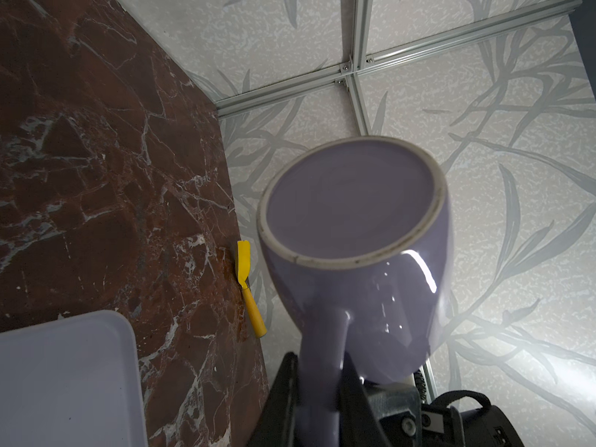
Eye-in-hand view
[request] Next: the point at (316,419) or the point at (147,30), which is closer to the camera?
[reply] the point at (316,419)
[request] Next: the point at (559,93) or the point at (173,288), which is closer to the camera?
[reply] the point at (173,288)
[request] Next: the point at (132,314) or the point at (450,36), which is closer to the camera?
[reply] the point at (132,314)
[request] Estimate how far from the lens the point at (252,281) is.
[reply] 68.9 centimeters
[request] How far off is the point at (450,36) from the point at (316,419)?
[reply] 83.9 centimeters
